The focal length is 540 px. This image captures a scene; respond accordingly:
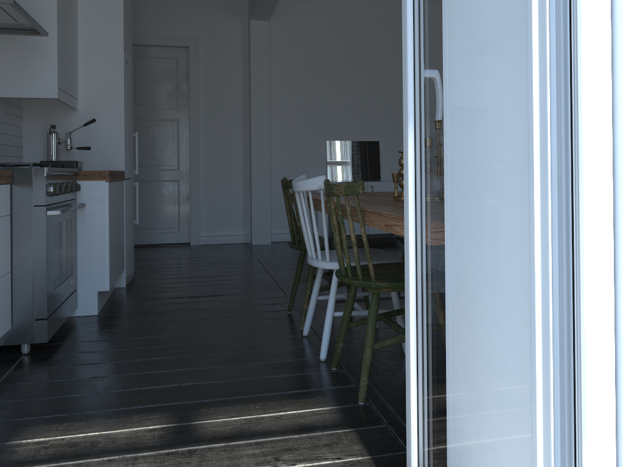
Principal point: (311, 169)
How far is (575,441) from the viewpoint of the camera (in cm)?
79

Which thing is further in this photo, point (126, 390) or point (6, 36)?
point (6, 36)

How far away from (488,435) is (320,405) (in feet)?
41.5

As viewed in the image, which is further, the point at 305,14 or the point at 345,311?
the point at 305,14

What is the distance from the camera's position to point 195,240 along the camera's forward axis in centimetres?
633

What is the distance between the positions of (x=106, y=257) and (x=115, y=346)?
0.76 metres

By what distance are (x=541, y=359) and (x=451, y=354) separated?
42.9 ft

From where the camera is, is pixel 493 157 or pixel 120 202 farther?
pixel 493 157

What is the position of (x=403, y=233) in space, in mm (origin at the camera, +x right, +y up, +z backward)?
(282, -198, -1652)

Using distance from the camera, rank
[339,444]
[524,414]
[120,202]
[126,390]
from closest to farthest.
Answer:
1. [339,444]
2. [126,390]
3. [120,202]
4. [524,414]

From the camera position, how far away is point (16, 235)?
8.26 ft

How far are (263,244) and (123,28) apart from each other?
3.11 m

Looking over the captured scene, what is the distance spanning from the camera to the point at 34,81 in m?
3.31

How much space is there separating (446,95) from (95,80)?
11300mm

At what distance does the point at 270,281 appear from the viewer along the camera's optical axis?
13.8 feet

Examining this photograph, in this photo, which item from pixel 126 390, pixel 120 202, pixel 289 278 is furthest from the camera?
pixel 289 278

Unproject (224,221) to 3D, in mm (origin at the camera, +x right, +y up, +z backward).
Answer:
(-1048, -624, -6428)

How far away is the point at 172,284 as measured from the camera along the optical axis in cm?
411

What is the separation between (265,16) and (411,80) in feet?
17.0

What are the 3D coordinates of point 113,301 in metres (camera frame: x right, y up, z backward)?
(-1.33, -0.89, -3.60)

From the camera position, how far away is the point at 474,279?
14.0 metres

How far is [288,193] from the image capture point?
3.02m

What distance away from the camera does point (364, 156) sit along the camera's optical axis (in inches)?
267
